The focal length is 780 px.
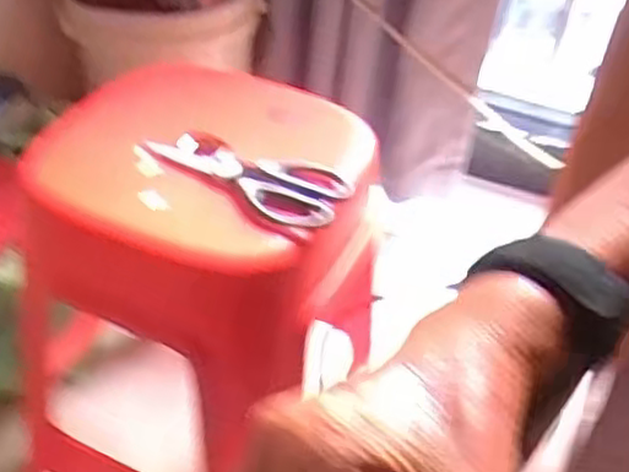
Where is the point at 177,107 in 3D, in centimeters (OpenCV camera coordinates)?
(-13.9, -13.0, 79.0)

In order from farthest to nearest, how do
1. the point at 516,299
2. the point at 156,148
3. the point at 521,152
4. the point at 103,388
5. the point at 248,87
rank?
the point at 521,152 → the point at 103,388 → the point at 248,87 → the point at 156,148 → the point at 516,299

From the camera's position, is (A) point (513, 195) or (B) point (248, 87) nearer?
(B) point (248, 87)

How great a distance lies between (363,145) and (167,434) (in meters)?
0.54

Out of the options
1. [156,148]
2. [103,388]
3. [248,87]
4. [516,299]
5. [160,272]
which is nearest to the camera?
[516,299]

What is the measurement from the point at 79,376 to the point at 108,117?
0.43m

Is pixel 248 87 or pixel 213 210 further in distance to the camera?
pixel 248 87

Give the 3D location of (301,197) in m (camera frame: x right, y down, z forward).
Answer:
(-0.012, -0.031, 0.649)

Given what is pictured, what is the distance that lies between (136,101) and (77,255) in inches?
8.63

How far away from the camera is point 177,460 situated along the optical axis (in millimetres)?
1075

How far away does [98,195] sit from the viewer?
65.2 cm

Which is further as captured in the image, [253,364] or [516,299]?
[253,364]

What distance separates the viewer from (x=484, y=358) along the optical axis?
0.25m

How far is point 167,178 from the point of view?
0.68m

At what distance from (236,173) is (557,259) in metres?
0.43

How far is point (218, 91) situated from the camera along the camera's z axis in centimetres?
78.5

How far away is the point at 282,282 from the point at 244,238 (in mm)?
47

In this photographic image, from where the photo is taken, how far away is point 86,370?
3.421 feet

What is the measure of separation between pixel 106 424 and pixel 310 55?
0.73 meters

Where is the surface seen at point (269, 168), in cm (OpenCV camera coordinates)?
(-4.0, -5.8, 67.8)

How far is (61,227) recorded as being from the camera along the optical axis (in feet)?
2.10

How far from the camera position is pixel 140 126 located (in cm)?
77.7

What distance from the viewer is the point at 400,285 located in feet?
4.87
